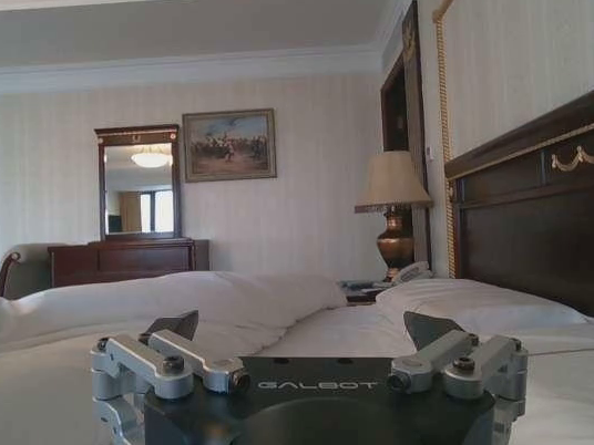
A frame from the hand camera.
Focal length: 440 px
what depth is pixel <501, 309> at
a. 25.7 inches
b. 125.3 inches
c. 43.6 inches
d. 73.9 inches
c.
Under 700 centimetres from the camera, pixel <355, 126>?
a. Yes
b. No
a.
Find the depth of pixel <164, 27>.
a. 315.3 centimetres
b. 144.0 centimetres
a.
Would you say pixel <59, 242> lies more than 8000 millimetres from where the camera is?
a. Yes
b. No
b.
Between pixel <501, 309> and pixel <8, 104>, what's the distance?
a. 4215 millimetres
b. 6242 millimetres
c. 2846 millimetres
a.
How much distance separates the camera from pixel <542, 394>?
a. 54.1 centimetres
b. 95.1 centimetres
a.
